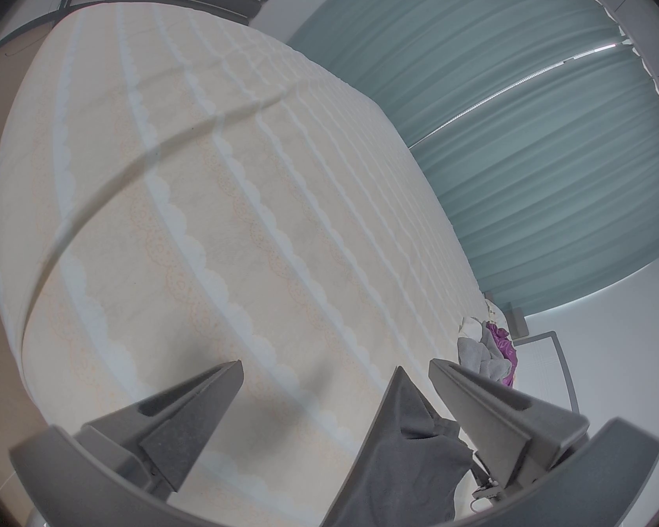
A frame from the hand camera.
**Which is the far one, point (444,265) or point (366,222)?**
Point (444,265) is farther.

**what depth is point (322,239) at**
Around 227 millimeters.

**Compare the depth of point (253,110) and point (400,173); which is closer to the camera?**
The closer one is point (253,110).

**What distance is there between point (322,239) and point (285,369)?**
Approximately 139 millimeters.

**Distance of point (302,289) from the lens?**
That's 184 millimeters.

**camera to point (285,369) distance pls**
It's 144 millimeters away.

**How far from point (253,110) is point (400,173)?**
528 millimeters or so.

